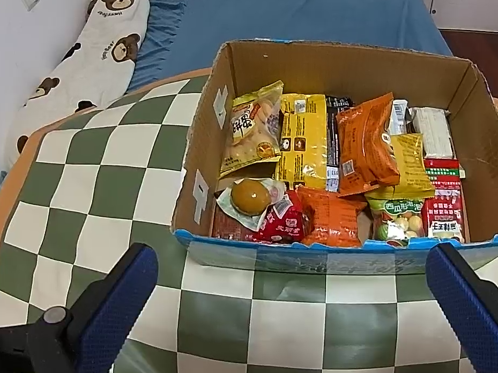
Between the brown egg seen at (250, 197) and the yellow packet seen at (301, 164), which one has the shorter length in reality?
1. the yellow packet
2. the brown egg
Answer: 2
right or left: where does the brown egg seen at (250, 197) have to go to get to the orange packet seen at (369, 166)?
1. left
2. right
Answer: 2
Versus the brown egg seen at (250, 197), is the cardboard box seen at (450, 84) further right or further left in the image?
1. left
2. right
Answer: 2
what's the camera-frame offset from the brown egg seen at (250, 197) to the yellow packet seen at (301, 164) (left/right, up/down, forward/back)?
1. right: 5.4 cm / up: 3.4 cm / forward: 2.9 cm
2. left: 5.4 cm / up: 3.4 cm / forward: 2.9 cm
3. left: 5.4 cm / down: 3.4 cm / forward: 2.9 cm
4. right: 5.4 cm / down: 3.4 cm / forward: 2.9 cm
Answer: 1
